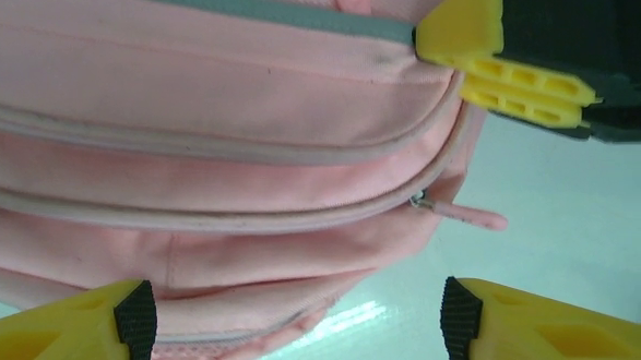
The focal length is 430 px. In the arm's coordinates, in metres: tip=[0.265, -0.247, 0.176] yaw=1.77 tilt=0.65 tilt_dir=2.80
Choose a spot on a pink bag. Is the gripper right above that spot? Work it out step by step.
Pink bag: at (217, 136)
Where the gripper would land: (221, 247)
Gap right in the image ≈ -0.004 m
Gap up in the image ≈ 0.044 m
Image right, in the arm's axes = (cos(yaw), sin(yaw)) = (cos(1.77), sin(1.77)) = (-0.198, 0.980)
Image up, in the arm's axes = (-sin(yaw), cos(yaw)) = (-0.980, -0.198)
Move = gap right × image right + gap up × image up = -0.004 × (-0.198, 0.980) + 0.044 × (-0.980, -0.198) = (-0.042, -0.013) m
Target = tip + move = (0.265, -0.247) + (-0.042, -0.013) = (0.223, -0.260) m
Length of the move = √((-0.042)² + (-0.013)²) = 0.044 m
Lined up (within 0.02 m)? 0.044 ≥ 0.02, so no
